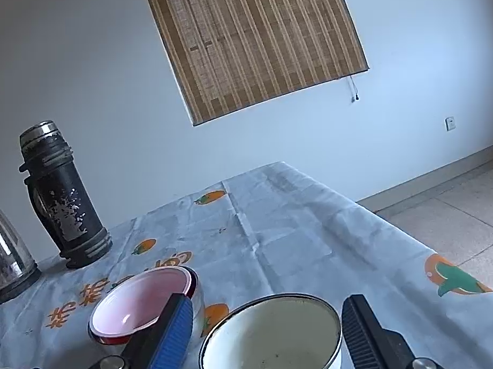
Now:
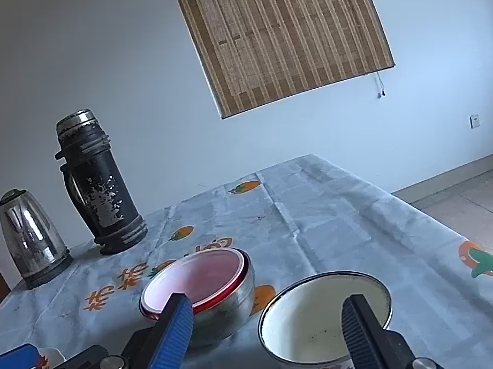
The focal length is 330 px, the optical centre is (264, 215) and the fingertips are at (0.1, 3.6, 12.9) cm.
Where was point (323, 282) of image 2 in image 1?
[272, 304]
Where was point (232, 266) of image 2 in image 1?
[179, 286]
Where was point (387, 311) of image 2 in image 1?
[337, 339]
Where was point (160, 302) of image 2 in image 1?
[108, 324]
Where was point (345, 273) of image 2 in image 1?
[294, 296]
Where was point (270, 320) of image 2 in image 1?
[214, 346]
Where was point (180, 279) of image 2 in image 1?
[128, 300]
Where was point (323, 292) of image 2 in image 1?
[273, 315]
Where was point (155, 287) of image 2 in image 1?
[104, 309]
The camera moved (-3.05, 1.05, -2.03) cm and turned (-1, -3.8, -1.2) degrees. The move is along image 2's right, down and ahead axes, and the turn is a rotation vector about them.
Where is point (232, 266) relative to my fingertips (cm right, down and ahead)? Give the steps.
Same point in image 1: (179, 286)
Lens distortion: too large to triangulate
Depth by eye ≈ 35.3 cm
Right of the camera ≈ -3.5 cm
Down from the camera ≈ 5.6 cm
Offset = (right, down, depth) − fingertips = (-3.5, 5.6, 35.3) − (0.1, 3.6, 12.9) = (-3.6, 2.0, 22.4) cm
Is that point where the fingertips would close? no
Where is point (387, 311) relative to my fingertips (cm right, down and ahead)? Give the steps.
Same point in image 1: (337, 339)
Lens distortion: too large to triangulate
Depth by eye ≈ 22.2 cm
Right of the camera ≈ 9.0 cm
Down from the camera ≈ 7.1 cm
Offset = (right, down, depth) − fingertips = (9.0, 7.1, 22.2) − (0.1, 3.6, 12.9) = (8.9, 3.5, 9.3) cm
Is that point where the fingertips would close? no
